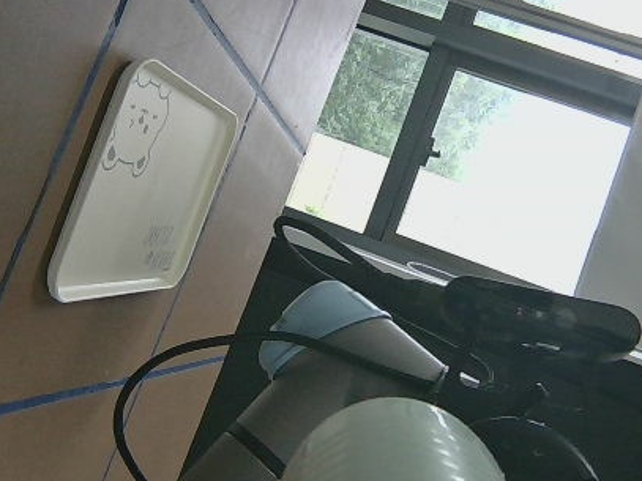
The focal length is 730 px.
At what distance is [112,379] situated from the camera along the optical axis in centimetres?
84.1

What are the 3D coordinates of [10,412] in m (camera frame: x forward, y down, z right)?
(0.641, 0.146, -0.263)

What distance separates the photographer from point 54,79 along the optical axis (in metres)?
0.522

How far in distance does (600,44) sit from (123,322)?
964 mm

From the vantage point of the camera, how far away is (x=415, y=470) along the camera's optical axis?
135mm

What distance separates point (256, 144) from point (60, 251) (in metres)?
0.469

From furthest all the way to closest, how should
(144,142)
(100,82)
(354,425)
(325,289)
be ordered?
1. (144,142)
2. (100,82)
3. (325,289)
4. (354,425)

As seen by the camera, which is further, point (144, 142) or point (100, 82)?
point (144, 142)

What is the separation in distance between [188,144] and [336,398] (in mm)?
437

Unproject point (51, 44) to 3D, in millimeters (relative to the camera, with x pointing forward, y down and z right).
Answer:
(503, -134, -184)

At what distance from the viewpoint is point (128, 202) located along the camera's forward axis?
0.710 metres

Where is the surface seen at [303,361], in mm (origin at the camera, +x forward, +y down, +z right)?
(461, 75, -11)

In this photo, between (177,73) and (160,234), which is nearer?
(177,73)

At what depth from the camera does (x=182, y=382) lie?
1098mm

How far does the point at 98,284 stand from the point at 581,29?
988 millimetres

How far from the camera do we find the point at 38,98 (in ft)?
1.681

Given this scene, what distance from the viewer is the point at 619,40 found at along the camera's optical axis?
127.6cm

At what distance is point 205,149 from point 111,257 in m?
0.193

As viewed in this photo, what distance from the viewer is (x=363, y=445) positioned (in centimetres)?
14.4

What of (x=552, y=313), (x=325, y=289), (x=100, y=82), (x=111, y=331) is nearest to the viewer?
(x=552, y=313)

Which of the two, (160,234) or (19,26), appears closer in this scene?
(19,26)

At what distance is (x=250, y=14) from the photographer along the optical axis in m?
0.838

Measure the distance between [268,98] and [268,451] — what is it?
2.209 feet
